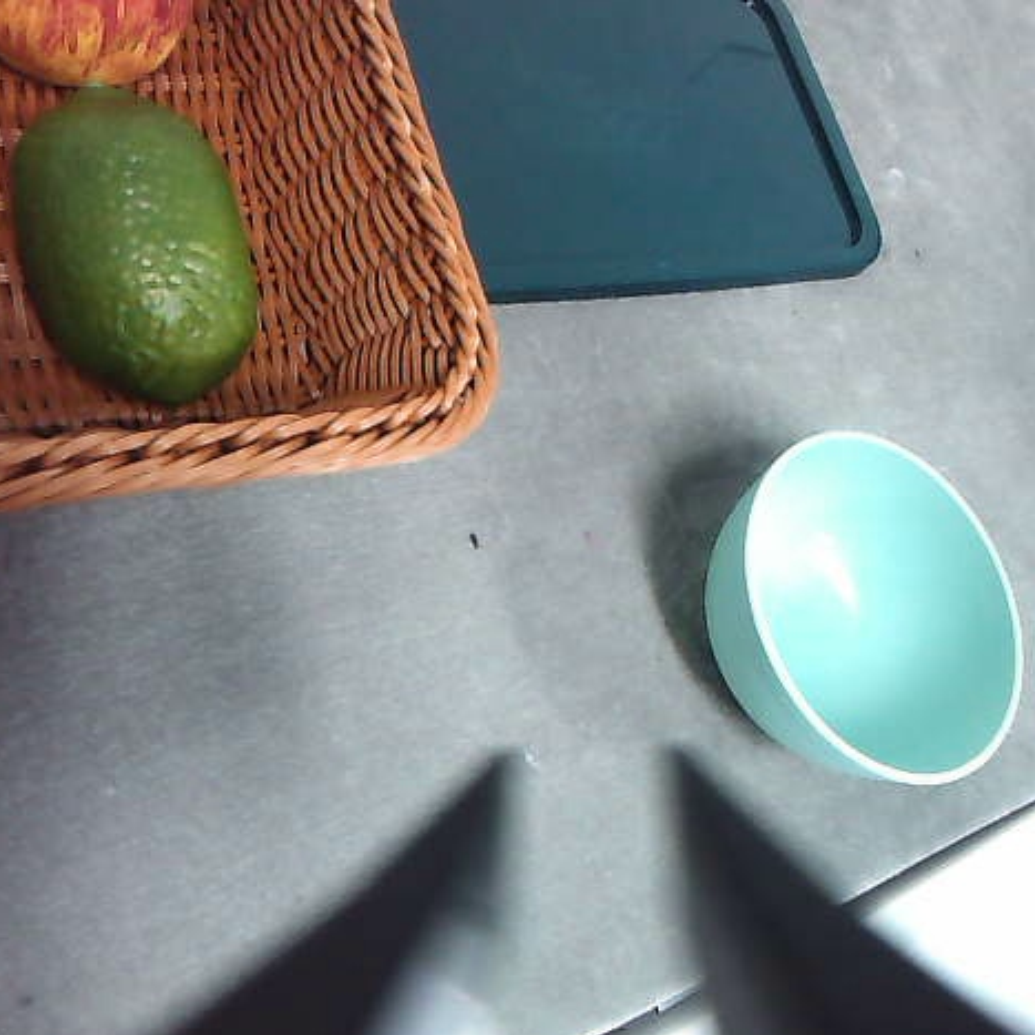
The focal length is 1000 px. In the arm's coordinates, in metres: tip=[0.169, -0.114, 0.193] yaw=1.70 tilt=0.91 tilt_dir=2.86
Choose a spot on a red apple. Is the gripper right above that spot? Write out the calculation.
Red apple: at (67, 43)
Spot straight below the gripper: (290, 911)
Error right in the image ≈ -0.097 m
Error up in the image ≈ 0.209 m
Image right, in the arm's axes = (cos(yaw), sin(yaw)) = (cos(1.70), sin(1.70)) = (-0.129, 0.992)
Image up, in the arm's axes = (-sin(yaw), cos(yaw)) = (-0.992, -0.129)
Move = error right · image right + error up · image up = -0.097 · (-0.129, 0.992) + 0.209 · (-0.992, -0.129) = (-0.195, -0.123) m
Goal = tip + move = (0.169, -0.114) + (-0.195, -0.123) = (-0.026, -0.237) m
Distance to move = √((-0.195)² + (-0.123)²) = 0.231 m
Lined up (within 0.02 m)? 0.231 ≥ 0.02, so no
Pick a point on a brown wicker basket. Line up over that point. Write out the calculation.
Brown wicker basket: at (371, 364)
Spot straight below the gripper: (290, 911)
Error right in the image ≈ -0.004 m
Error up in the image ≈ 0.147 m
Image right, in the arm's axes = (cos(yaw), sin(yaw)) = (cos(1.70), sin(1.70)) = (-0.129, 0.992)
Image up, in the arm's axes = (-sin(yaw), cos(yaw)) = (-0.992, -0.129)
Move = error right · image right + error up · image up = -0.004 · (-0.129, 0.992) + 0.147 · (-0.992, -0.129) = (-0.145, -0.023) m
Goal = tip + move = (0.169, -0.114) + (-0.145, -0.023) = (0.024, -0.137) m
Distance to move = √((-0.145)² + (-0.023)²) = 0.147 m
Already lined up (within 0.02 m)? 0.147 ≥ 0.02, so no
